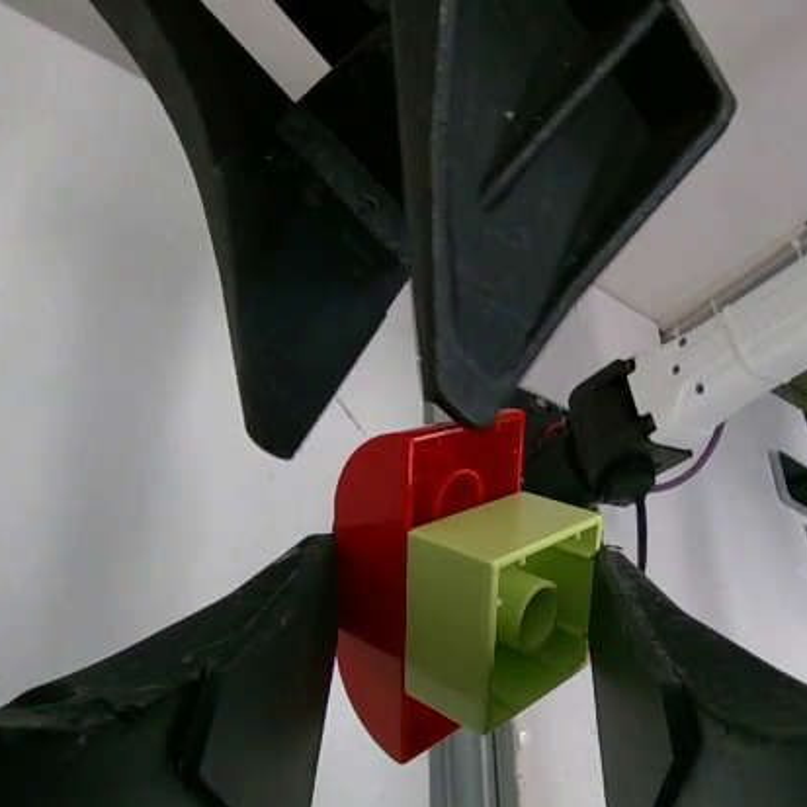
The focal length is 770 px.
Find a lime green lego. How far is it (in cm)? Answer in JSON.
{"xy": [501, 575], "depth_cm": 12.8}
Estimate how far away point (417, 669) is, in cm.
13.6
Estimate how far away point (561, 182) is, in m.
0.136
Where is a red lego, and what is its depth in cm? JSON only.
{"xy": [405, 479], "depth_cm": 13.1}
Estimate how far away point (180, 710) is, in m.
0.073
